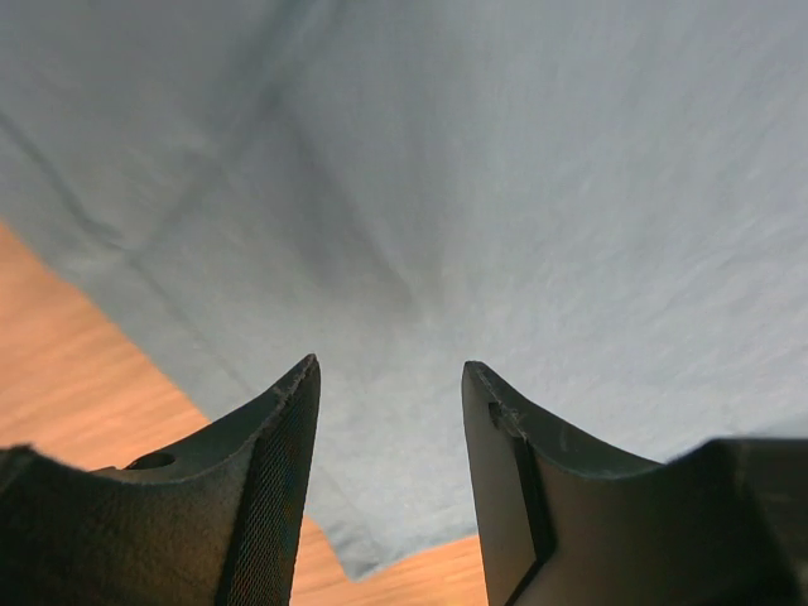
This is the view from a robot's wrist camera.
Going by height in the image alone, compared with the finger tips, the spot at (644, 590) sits lower.
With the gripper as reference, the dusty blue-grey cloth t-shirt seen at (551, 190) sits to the right.
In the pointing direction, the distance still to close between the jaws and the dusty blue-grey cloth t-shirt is 1.6 inches.
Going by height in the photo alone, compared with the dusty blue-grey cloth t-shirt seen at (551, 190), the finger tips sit lower.
